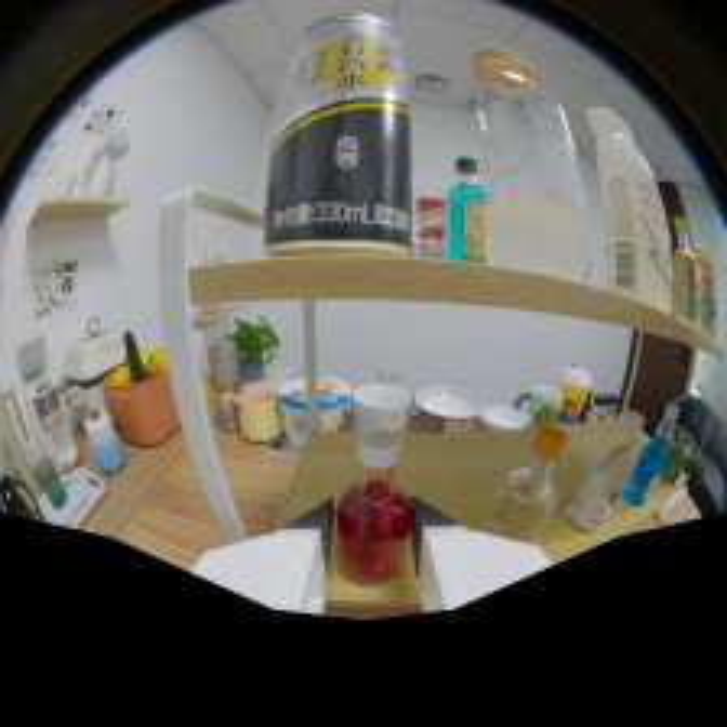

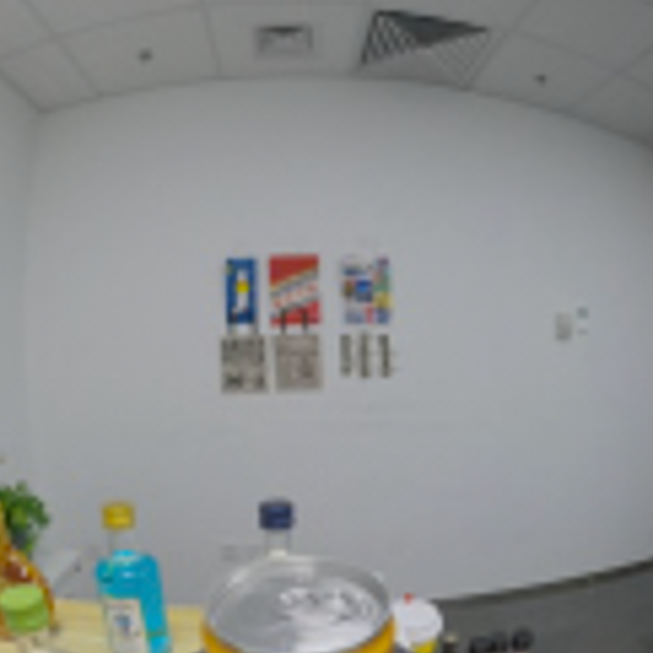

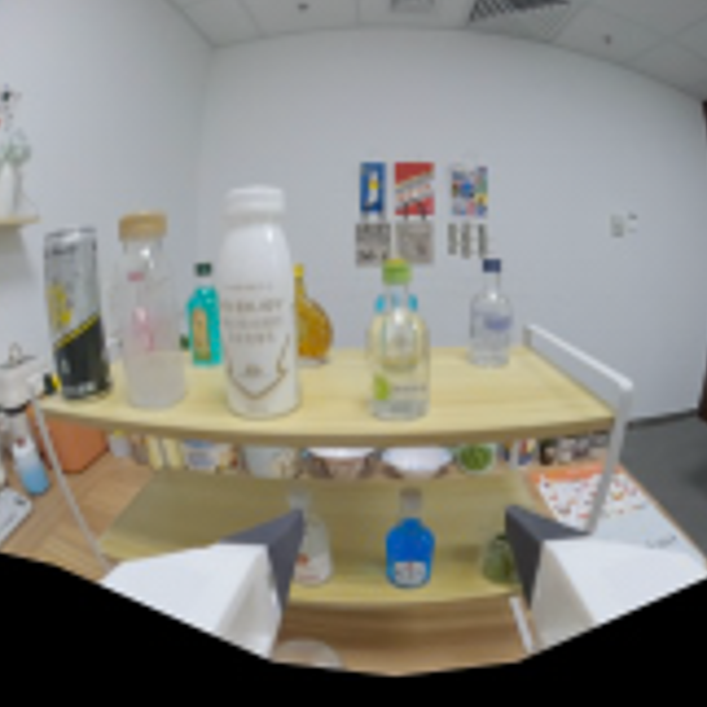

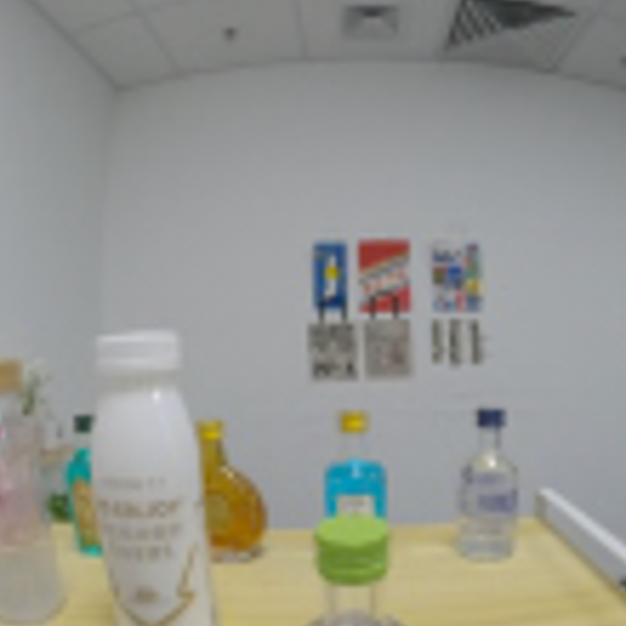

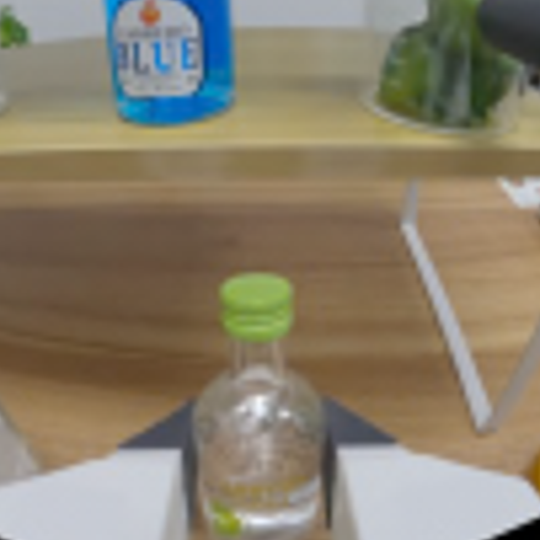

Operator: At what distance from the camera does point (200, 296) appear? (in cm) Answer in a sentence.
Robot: I'd estimate 30.9 cm.
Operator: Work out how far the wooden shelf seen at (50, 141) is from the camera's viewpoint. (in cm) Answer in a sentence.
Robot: The wooden shelf seen at (50, 141) sits about 12.4 cm away.
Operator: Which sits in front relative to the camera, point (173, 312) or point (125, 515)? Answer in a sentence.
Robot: Pretty sure it's point (125, 515).
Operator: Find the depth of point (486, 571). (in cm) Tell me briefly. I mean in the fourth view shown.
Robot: Around 25.6 cm.
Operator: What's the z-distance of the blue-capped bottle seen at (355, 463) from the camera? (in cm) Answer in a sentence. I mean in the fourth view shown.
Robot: I'd say 29.4 cm.
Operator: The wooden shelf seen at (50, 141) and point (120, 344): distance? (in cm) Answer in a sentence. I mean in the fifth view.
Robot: The distance is about 17.2 cm.
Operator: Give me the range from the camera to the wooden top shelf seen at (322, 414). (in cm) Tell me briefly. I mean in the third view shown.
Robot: Approximately 25.3 cm.
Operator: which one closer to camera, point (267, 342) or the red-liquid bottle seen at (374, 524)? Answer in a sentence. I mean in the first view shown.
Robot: That would be the red-liquid bottle seen at (374, 524).
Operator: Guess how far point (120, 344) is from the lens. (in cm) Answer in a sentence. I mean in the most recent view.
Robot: It's roughly 27.2 cm from the lens.
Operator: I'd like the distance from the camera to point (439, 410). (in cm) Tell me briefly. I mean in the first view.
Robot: Roughly 56.9 cm.
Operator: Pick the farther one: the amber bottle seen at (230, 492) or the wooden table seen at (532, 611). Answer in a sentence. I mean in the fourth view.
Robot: The amber bottle lies farther out.
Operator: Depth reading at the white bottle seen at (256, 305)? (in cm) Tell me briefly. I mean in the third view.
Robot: Looks like 22.8 cm.
